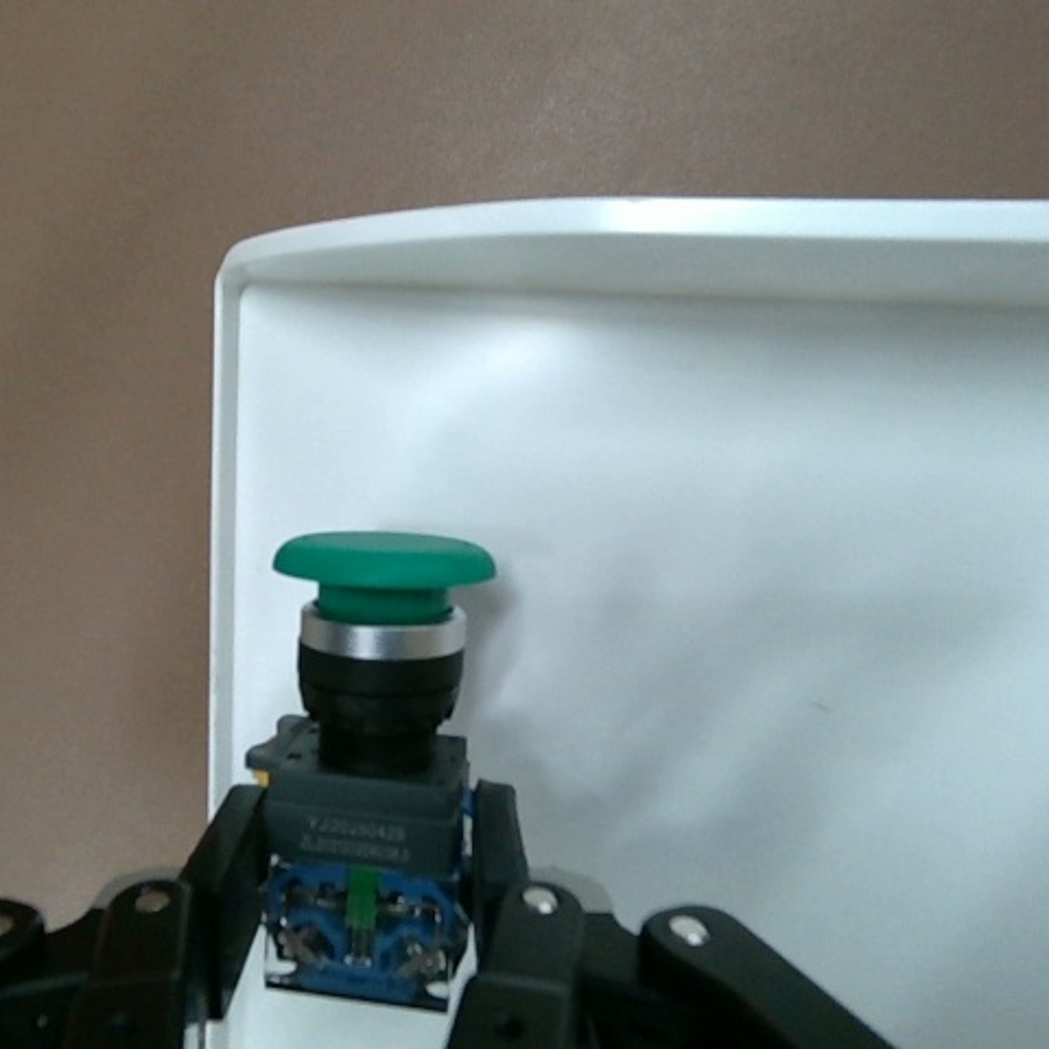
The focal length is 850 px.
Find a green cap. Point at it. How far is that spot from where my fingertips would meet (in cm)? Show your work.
Where the fingertips would meet: at (373, 835), depth ≈ 16.4 cm
Green cap: at (376, 578), depth ≈ 14.6 cm
Ahead = object depth − fingertip depth = 14.6 − 16.4 = -1.8 cm
Right of the fingertips ≈ 0.2 cm
Down from the fingertips ≈ -5.1 cm
Total distance = √(ahead² + right² + down²) = √((-1.8)² + 0.2² + (-5.1)²) = 5.4 cm
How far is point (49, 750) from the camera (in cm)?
28.5
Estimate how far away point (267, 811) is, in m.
0.144
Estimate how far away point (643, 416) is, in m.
0.197
